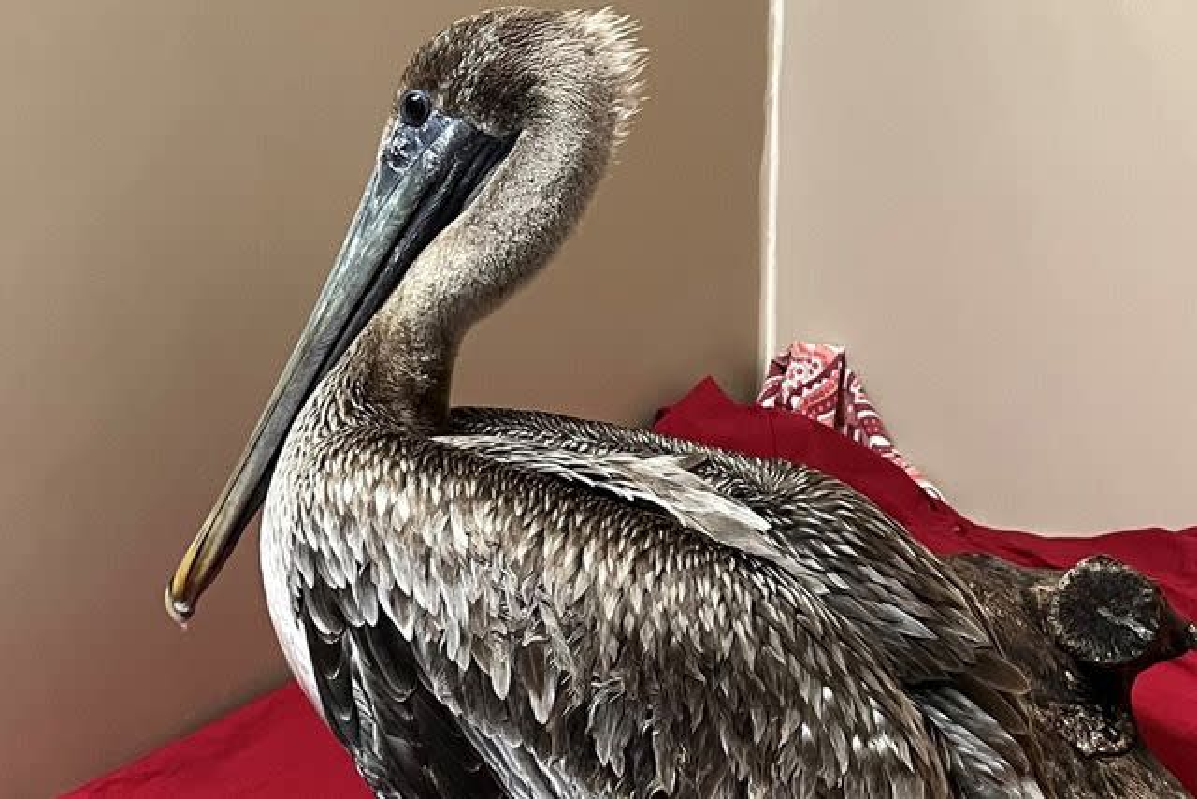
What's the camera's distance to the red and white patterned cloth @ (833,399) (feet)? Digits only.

4.2

